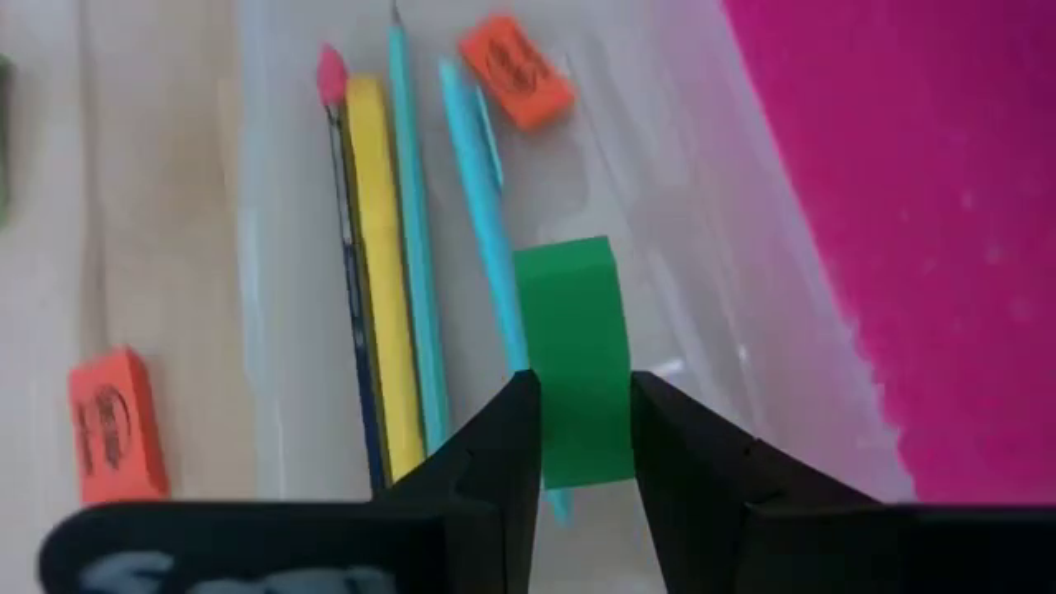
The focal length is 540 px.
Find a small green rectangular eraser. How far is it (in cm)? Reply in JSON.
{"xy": [566, 271], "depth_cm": 10.2}
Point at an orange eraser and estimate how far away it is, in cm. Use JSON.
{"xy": [533, 93], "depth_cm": 16.9}
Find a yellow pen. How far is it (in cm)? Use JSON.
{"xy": [365, 99], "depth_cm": 17.5}
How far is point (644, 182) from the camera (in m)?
0.17
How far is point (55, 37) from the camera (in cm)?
21.6
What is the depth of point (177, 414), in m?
0.17
